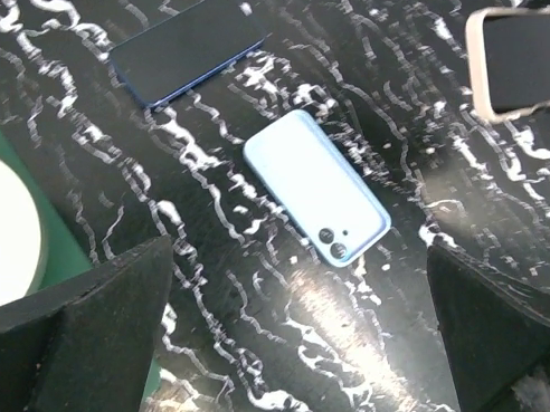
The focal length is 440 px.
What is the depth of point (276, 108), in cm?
44.1
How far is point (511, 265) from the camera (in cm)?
45.0
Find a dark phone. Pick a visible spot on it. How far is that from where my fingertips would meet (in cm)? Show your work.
Where the fingertips would meet: pixel (301, 253), depth: about 14.9 cm
Dark phone: pixel (527, 53), depth: about 32.2 cm
Forward = object depth - fingertip depth = 32.2 - 14.9 = 17.3 cm
Right of the fingertips: about 16.6 cm
Down from the fingertips: about -12.7 cm
Distance = sqrt(forward^2 + right^2 + down^2) = sqrt(17.3^2 + 16.6^2 + (-12.7)^2) = 27.1 cm
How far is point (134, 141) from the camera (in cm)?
40.4
